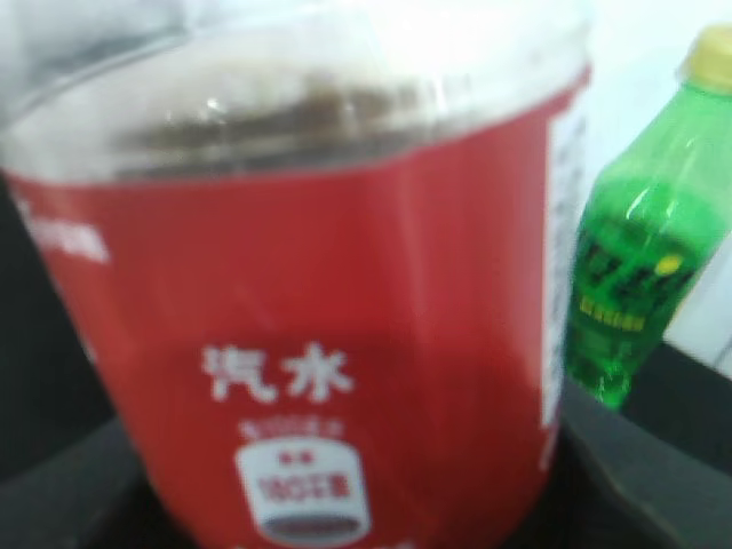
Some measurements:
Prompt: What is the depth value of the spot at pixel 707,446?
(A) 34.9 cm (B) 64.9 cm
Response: (A)

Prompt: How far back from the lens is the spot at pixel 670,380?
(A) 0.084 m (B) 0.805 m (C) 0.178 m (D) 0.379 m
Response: (D)

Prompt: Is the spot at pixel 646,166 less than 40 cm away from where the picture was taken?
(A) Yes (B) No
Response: (A)

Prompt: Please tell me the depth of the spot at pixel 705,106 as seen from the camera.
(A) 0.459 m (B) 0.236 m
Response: (B)

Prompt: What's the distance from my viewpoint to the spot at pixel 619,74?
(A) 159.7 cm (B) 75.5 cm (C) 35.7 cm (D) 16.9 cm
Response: (C)

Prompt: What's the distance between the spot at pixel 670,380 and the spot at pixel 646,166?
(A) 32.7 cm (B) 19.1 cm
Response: (B)

